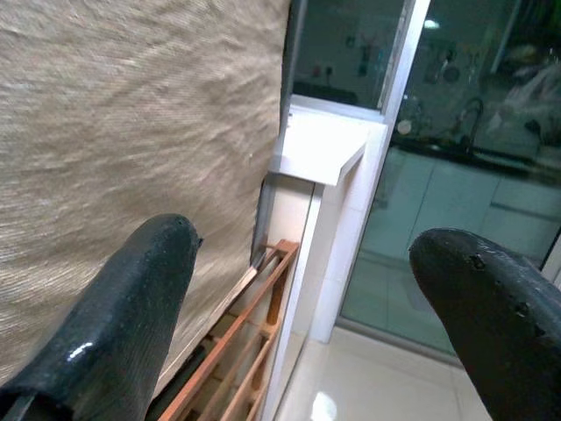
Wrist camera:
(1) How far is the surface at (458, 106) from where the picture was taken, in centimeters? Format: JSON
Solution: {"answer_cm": 98.9}
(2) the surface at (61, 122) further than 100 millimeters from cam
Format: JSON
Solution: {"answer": true}
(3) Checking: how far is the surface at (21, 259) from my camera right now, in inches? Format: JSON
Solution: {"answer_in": 6.4}
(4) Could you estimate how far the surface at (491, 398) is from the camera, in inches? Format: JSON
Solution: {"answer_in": 2.8}
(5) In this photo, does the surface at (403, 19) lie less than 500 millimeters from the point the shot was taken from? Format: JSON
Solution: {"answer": false}
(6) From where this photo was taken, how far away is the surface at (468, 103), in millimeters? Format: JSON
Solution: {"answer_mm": 981}
